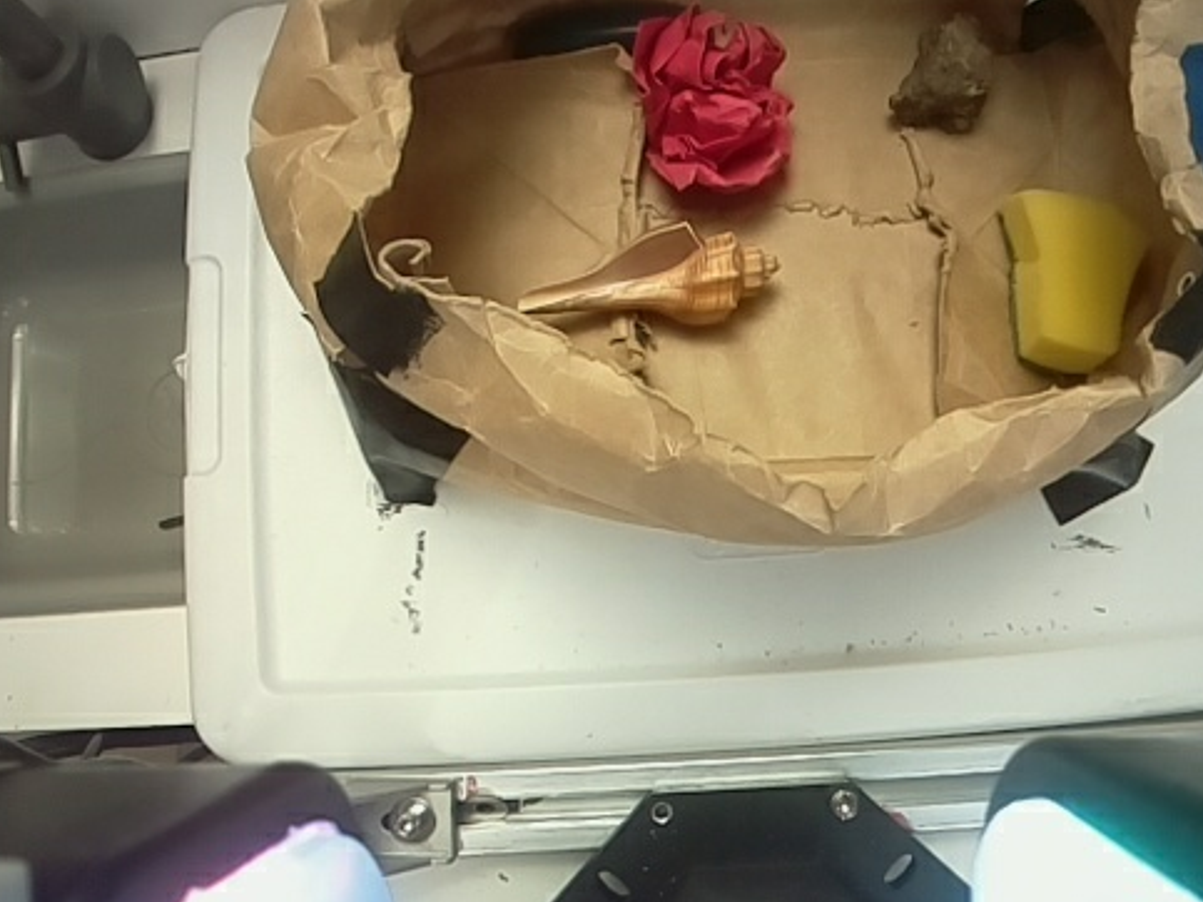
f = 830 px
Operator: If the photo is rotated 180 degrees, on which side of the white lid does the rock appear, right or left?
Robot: left
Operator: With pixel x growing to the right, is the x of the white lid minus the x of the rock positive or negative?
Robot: negative
